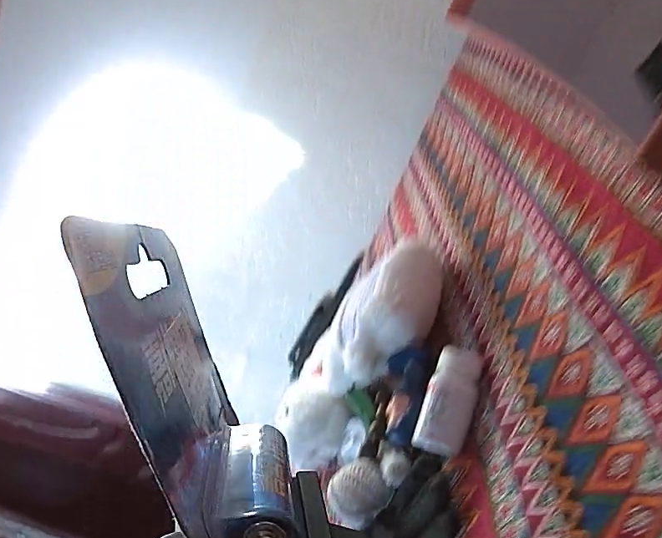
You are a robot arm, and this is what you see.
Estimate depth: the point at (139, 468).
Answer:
1792 mm
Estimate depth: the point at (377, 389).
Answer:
550 mm
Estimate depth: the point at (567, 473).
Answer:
269 mm
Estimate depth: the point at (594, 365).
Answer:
285 mm
